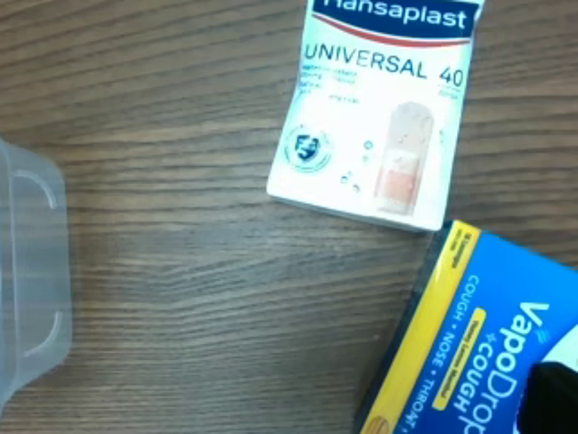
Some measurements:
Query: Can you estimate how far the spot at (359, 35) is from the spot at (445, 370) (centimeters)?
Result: around 15.2 cm
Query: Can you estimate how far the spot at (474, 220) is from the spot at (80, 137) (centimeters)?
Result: around 20.9 cm
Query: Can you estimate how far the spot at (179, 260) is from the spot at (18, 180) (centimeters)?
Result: around 9.1 cm
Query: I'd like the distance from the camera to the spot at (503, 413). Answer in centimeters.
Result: around 26.2 cm
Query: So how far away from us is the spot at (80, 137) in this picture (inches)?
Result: around 12.1 in
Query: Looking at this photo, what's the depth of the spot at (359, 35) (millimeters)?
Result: around 259 mm
